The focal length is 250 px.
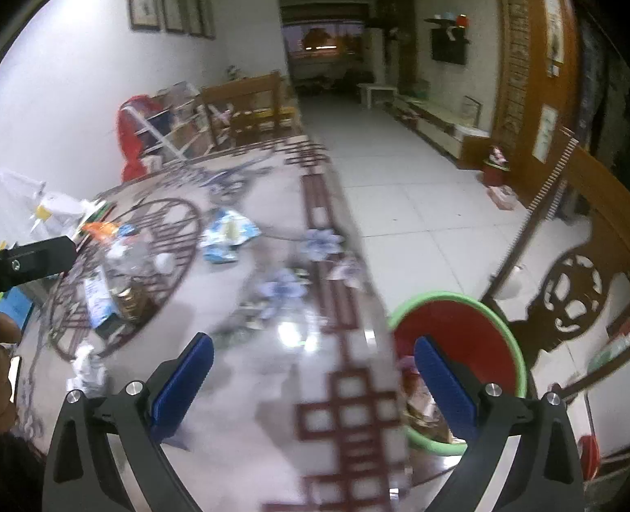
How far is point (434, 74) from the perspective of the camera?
243.5 cm

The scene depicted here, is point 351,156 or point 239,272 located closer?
point 239,272

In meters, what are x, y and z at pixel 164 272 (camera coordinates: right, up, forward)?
(-0.236, -0.024, 0.343)

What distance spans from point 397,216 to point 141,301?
1.568 meters

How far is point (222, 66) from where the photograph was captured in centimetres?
244.0

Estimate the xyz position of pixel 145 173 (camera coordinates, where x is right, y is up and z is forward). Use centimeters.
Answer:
(-82.9, 41.4, 97.2)

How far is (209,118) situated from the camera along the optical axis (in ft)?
3.557

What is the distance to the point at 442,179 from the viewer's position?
1925 mm

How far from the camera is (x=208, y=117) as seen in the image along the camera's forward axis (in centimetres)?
107.9

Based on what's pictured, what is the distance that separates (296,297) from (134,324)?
241 millimetres

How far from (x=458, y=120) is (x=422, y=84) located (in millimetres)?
1239

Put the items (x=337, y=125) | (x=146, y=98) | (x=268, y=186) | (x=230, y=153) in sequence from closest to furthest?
(x=268, y=186), (x=230, y=153), (x=146, y=98), (x=337, y=125)

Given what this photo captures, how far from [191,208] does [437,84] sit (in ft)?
11.515

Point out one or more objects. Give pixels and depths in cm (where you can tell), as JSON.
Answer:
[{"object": "blue-white packet", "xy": [96, 296]}, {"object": "tiled floor", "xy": [395, 189], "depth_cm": 183.7}, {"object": "wooden bench", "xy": [248, 103], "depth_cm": 103.5}, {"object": "carved wooden chair", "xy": [574, 294]}, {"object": "blue-white wrapper", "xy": [228, 235], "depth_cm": 34.8}, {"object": "orange wrapper", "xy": [100, 228], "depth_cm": 36.2}]

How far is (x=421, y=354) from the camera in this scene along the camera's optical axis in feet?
0.329

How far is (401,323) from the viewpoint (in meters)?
0.340

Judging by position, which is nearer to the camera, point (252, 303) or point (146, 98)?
point (252, 303)

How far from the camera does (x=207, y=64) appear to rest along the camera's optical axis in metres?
1.918
